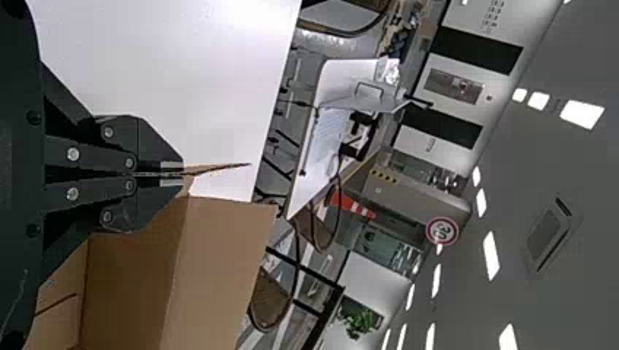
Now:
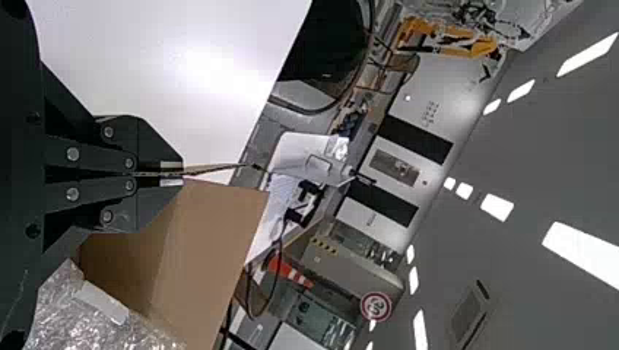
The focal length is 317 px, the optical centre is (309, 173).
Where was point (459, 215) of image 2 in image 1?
[532, 130]
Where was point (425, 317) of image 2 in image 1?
[496, 238]
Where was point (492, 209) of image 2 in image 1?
[575, 117]
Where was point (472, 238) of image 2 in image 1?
[549, 152]
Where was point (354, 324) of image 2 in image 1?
[420, 248]
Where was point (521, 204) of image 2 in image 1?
[616, 106]
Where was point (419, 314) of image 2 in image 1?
[489, 236]
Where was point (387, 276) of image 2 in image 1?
[452, 200]
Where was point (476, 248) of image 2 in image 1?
[554, 163]
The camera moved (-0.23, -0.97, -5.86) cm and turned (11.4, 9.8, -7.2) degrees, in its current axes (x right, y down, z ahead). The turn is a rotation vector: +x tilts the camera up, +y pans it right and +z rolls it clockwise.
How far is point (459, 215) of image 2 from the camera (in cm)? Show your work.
Match in image 1: (532, 130)
Lens distortion: small
Corrected for the turn = (532, 130) rotated by (-11.4, -9.8, 7.2) degrees = (459, 217)
Disparity in y = 217 − 215 = 2 px, too small to triangulate
Depth by eye ≈ 660.7 cm
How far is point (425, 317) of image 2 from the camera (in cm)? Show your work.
Match in image 1: (496, 238)
Lens distortion: small
Corrected for the turn = (496, 238) rotated by (-11.4, -9.8, 7.2) degrees = (426, 319)
Disparity in y = 319 − 317 = 2 px, too small to triangulate
Depth by eye ≈ 538.5 cm
